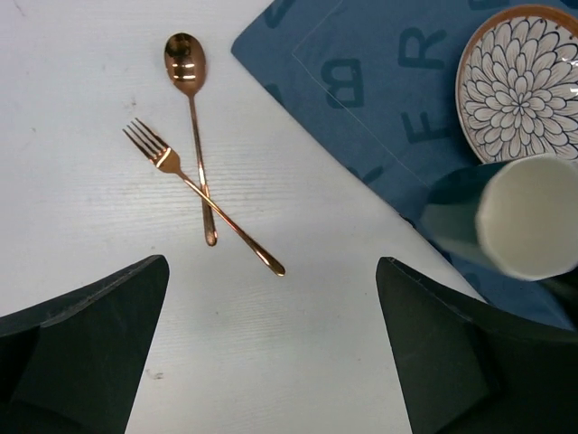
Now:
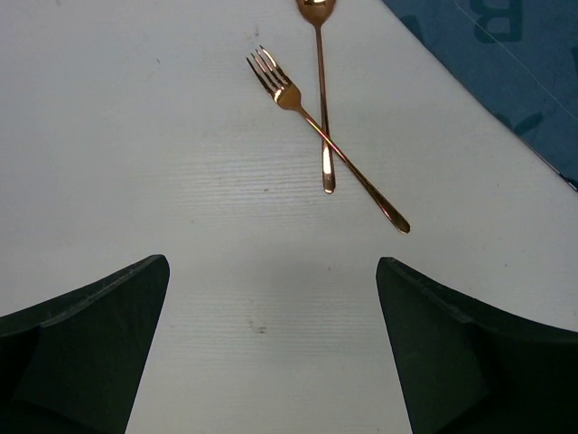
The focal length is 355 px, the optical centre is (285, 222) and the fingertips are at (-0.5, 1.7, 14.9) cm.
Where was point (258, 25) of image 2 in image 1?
[135, 95]
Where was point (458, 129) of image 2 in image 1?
[318, 182]
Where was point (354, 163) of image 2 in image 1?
[233, 219]
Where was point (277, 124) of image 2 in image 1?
[159, 186]
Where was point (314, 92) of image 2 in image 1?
[191, 155]
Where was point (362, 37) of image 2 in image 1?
[232, 105]
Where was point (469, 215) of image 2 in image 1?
[333, 255]
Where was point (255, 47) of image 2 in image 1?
[132, 116]
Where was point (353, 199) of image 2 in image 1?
[234, 250]
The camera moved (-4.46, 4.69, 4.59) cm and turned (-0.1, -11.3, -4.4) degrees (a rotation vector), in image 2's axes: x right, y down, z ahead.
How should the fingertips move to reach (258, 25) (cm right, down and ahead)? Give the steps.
In image 1: (135, 95)
Lens distortion: small
Without the rotation = (135, 95) rotated by (0.1, 11.3, 4.4) degrees = (221, 94)
Shift in y = 94 - 25 = 69 px
Pixels from centre = 94 - 222 = -128 px
Depth = (focal length · move down - pixels from centre · move ahead) / shift = (355 · 4.69 - (-128) · 4.59) / 69 = (1664.95 - (-587.52)) / 69 = 2252.47 / 69 = 32.6 cm
Right of the camera ≈ -2.5 cm
Down from the camera ≈ -18.3 cm
Offset = (right, down, depth) - fingertips = (-2.5, -18.3, 32.6) - (-0.5, 1.7, 14.9) = (-2.0, -20.0, 17.7) cm
Would the fingertips close on that exact spot? no
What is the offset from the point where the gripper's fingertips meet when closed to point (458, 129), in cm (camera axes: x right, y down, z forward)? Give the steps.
In image 1: (318, 182)
Lens distortion: small
Without the rotation = (318, 182) rotated by (0.1, 11.3, 4.4) degrees = (394, 185)
Shift in x = 394 - 458 = -64 px
Pixels from centre = 394 - 285 = 109 px
Depth = (focal length · move right - pixels from centre · move ahead) / shift = (355 · (-4.46) - 109 · 4.59) / (-64) = (-1583.3 - 500.31) / (-64) = -2083.61 / (-64) = 32.6 cm
Right of the camera ≈ 16.0 cm
Down from the camera ≈ -8.6 cm
Offset = (right, down, depth) - fingertips = (16.0, -8.6, 32.6) - (-0.5, 1.7, 14.9) = (16.5, -10.3, 17.7) cm
Would the fingertips close on that exact spot? no
